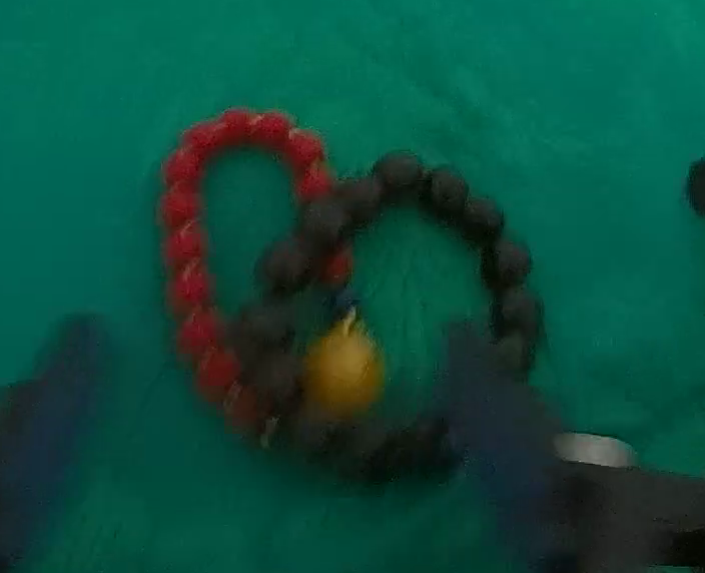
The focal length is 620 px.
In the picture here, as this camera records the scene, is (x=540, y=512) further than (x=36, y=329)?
No

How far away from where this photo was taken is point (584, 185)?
0.555ft

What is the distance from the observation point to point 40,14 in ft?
0.506

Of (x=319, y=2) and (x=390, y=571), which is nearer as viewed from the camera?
(x=390, y=571)

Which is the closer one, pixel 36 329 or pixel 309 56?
pixel 36 329

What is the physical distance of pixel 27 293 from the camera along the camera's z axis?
0.126m

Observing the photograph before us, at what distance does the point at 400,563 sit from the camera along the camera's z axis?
0.401 feet

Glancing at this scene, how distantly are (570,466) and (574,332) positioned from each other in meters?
0.074

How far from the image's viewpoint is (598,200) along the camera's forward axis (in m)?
0.168

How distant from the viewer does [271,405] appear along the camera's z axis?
12.3 centimetres

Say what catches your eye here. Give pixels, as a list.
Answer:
- tangled red bracelet (193, 246)

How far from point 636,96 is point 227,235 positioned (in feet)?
0.471

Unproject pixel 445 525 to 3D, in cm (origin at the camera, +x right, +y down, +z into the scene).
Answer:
(2.1, 5.2, 12.7)

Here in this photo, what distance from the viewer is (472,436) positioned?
0.102 m

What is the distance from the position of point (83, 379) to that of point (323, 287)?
0.061 m

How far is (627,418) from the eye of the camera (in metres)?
0.145

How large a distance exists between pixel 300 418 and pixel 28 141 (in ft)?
0.313

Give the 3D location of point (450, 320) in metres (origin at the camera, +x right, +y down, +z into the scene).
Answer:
(0.023, 0.008, 0.145)
